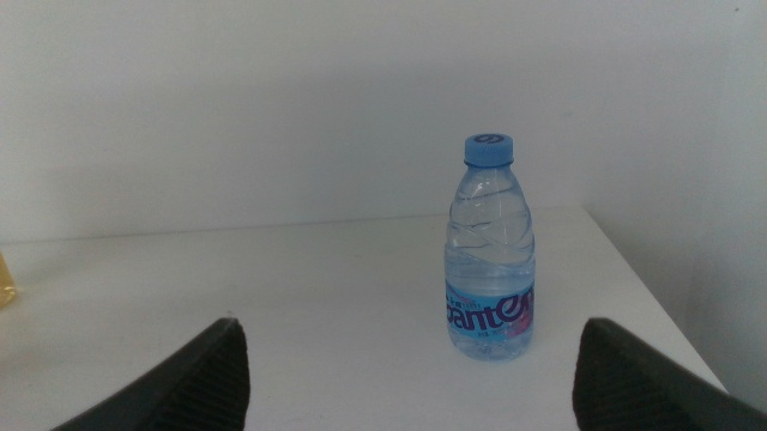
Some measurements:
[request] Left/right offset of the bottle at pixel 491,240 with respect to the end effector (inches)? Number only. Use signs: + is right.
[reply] 2.6
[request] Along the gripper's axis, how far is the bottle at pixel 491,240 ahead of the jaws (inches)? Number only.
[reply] 9.4
